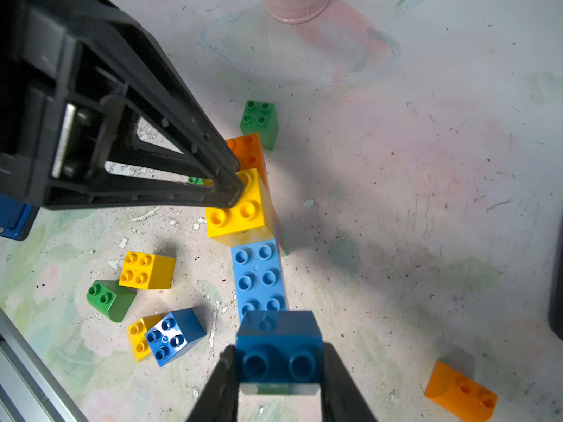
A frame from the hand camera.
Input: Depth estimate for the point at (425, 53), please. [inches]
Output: Roughly 12.1 inches.
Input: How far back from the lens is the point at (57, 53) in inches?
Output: The depth is 2.6 inches.
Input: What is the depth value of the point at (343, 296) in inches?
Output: Approximately 9.4 inches.
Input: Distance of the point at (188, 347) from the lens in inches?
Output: Estimated at 8.7 inches.
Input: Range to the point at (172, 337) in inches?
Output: It's 8.0 inches away.
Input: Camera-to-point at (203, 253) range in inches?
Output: 10.4 inches, roughly.
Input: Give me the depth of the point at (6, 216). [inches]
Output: Close to 11.0 inches.
